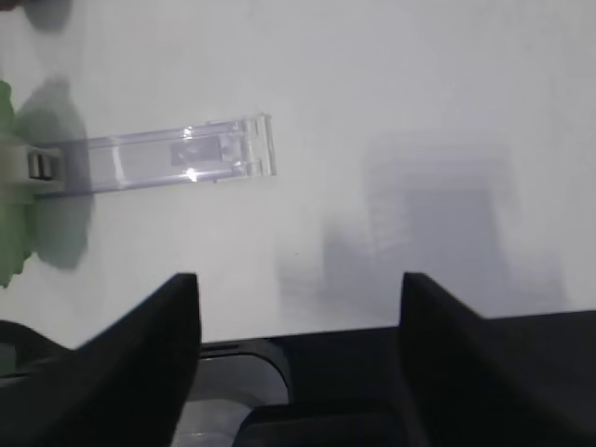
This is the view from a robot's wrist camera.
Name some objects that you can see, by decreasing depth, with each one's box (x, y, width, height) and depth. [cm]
1. clear plastic box: [38, 115, 238, 81], 28.2 cm
2. green object: [0, 81, 32, 207], 25.2 cm

